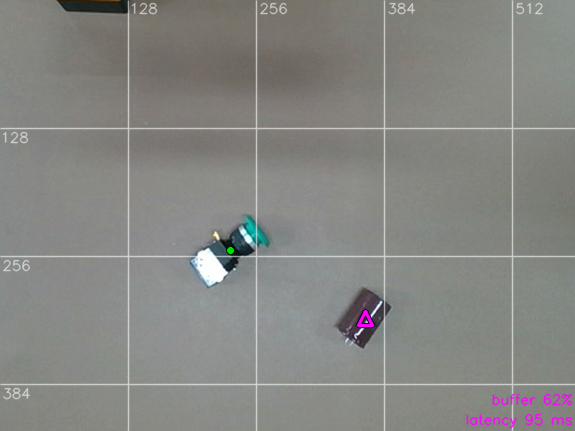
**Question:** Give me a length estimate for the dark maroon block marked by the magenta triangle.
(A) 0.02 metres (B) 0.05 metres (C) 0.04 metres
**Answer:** B

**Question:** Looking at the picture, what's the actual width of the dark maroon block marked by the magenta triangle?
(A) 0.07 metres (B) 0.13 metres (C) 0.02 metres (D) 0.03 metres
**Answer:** D

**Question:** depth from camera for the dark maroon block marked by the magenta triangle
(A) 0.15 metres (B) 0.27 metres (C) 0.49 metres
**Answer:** C

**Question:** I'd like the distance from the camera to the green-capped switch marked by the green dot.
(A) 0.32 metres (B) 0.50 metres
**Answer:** B

